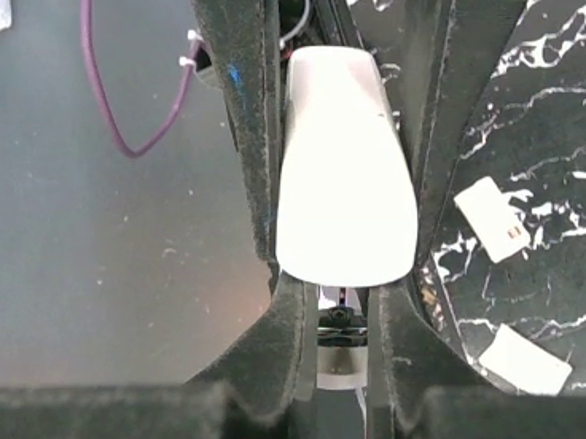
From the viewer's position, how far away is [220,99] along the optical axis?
1.969ft

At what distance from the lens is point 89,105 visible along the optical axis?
0.680 metres

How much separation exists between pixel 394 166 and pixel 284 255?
3.0 cm

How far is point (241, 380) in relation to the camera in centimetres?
8.0

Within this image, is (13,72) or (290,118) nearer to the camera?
(290,118)

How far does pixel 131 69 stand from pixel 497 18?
60.1 cm

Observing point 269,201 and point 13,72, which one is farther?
point 13,72

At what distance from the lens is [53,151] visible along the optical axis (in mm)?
687

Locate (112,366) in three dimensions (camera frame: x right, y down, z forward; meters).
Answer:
(-0.160, 0.131, 0.581)

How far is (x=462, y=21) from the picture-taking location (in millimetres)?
114

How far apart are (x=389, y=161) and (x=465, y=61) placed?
0.086 ft

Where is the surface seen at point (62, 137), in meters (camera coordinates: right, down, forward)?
(-0.243, -0.088, 0.685)

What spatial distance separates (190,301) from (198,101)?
19.3cm

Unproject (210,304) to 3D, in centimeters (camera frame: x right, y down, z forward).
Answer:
(-6.9, 7.2, 54.9)

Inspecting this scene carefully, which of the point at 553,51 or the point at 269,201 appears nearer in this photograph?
the point at 269,201

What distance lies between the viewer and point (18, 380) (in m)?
0.629

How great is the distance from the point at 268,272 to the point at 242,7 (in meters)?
0.423

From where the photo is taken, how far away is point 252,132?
130mm

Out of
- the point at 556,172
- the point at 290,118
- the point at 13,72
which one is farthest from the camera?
the point at 13,72

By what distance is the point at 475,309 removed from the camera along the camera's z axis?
44.5cm

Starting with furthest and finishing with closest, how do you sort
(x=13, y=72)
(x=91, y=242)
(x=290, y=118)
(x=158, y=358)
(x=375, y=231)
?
1. (x=13, y=72)
2. (x=91, y=242)
3. (x=158, y=358)
4. (x=290, y=118)
5. (x=375, y=231)

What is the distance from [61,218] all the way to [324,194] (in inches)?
22.92

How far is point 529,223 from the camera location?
441 millimetres
